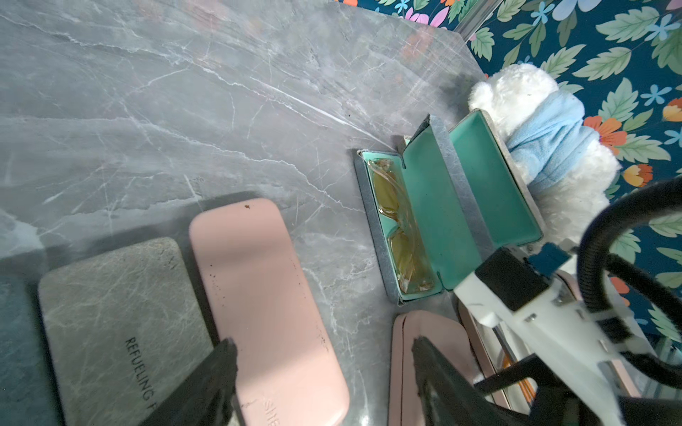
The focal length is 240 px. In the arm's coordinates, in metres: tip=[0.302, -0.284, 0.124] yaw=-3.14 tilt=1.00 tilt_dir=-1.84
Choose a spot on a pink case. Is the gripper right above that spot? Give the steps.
Pink case: at (292, 389)
Spot straight below the gripper: (286, 346)
Offset right in the picture ≈ 0.006 m
Offset up in the picture ≈ -0.023 m
Picture right, in the arm's axes = (cos(yaw), sin(yaw)) = (cos(-3.14), sin(-3.14)) = (-1.000, -0.002)
Picture up, in the arm's axes = (-sin(yaw), cos(yaw)) = (0.002, -1.000)
Move = offset right · picture right + offset up · picture up = 0.006 · (-1.000, -0.002) + (-0.023) · (0.002, -1.000) = (-0.006, 0.023) m
New position = tip + move = (0.302, -0.284) + (-0.006, 0.023) = (0.296, -0.261) m
Distance to move = √((-0.006)² + 0.023²) = 0.024 m
Lined up (within 0.02 m)? 0.024 ≥ 0.02, so no
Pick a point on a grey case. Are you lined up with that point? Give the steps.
Grey case: at (129, 339)
Spot straight below the gripper: (286, 346)
Offset right in the picture ≈ -0.089 m
Offset up in the picture ≈ 0.003 m
Picture right, in the arm's axes = (cos(yaw), sin(yaw)) = (cos(-3.14), sin(-3.14)) = (-1.000, -0.002)
Picture up, in the arm's axes = (-sin(yaw), cos(yaw)) = (0.002, -1.000)
Move = offset right · picture right + offset up · picture up = -0.089 · (-1.000, -0.002) + 0.003 · (0.002, -1.000) = (0.089, -0.003) m
New position = tip + move = (0.302, -0.284) + (0.089, -0.003) = (0.391, -0.287) m
Distance to move = √(0.089² + (-0.003)²) = 0.089 m
Lined up (within 0.02 m)? 0.089 ≥ 0.02, so no
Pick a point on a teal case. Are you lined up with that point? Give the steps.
Teal case: at (474, 209)
Spot straight below the gripper: (286, 346)
Offset right in the picture ≈ 0.148 m
Offset up in the picture ≈ 0.102 m
Picture right, in the arm's axes = (cos(yaw), sin(yaw)) = (cos(-3.14), sin(-3.14)) = (-1.000, -0.002)
Picture up, in the arm's axes = (-sin(yaw), cos(yaw)) = (0.002, -1.000)
Move = offset right · picture right + offset up · picture up = 0.148 · (-1.000, -0.002) + 0.102 · (0.002, -1.000) = (-0.148, -0.102) m
New position = tip + move = (0.302, -0.284) + (-0.148, -0.102) = (0.154, -0.386) m
Distance to move = √((-0.148)² + (-0.102)²) = 0.180 m
Lined up (within 0.02 m)? 0.180 ≥ 0.02, so no
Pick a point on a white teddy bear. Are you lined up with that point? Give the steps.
White teddy bear: at (517, 89)
Spot straight below the gripper: (286, 346)
Offset right in the picture ≈ 0.296 m
Offset up in the picture ≈ 0.311 m
Picture right, in the arm's axes = (cos(yaw), sin(yaw)) = (cos(-3.14), sin(-3.14)) = (-1.000, -0.002)
Picture up, in the arm's axes = (-sin(yaw), cos(yaw)) = (0.002, -1.000)
Move = offset right · picture right + offset up · picture up = 0.296 · (-1.000, -0.002) + 0.311 · (0.002, -1.000) = (-0.295, -0.312) m
New position = tip + move = (0.302, -0.284) + (-0.295, -0.312) = (0.007, -0.596) m
Distance to move = √((-0.295)² + (-0.312)²) = 0.429 m
Lined up (within 0.02 m)? 0.429 ≥ 0.02, so no
